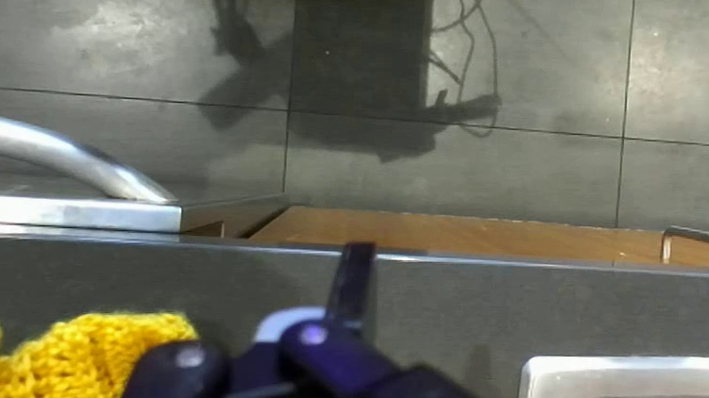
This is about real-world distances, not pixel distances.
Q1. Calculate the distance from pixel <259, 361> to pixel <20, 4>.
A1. I'd say 1.30m.

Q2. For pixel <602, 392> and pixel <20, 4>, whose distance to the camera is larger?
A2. The farther one is pixel <20, 4>.

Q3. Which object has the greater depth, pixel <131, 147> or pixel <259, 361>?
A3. That would be pixel <131, 147>.

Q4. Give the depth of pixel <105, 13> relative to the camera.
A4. I'd estimate 1.24m.

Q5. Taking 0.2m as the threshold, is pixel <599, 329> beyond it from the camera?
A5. yep

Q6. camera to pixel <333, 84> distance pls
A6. Around 1.24m.

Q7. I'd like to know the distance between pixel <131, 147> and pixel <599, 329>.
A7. 1.03m or so.

